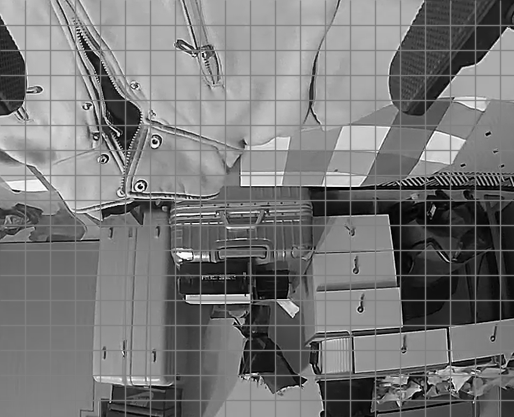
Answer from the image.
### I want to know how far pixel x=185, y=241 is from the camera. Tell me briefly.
Estimated at 1.298 m.

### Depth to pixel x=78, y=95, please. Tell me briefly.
The depth is 0.399 m.

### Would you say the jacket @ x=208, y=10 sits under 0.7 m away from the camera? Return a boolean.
True

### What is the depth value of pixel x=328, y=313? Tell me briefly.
Roughly 1.460 m.

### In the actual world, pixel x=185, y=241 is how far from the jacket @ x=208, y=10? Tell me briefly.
About 1.038 m.

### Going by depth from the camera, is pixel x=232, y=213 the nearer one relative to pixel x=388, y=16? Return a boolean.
False

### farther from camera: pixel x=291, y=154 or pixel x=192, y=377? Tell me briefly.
I think pixel x=192, y=377.

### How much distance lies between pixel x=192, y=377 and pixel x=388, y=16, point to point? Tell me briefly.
I get 1.795 m.

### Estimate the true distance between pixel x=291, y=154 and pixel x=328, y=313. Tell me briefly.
roughly 1.038 m

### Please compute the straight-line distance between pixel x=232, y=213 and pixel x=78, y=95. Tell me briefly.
That's roughly 0.944 m.

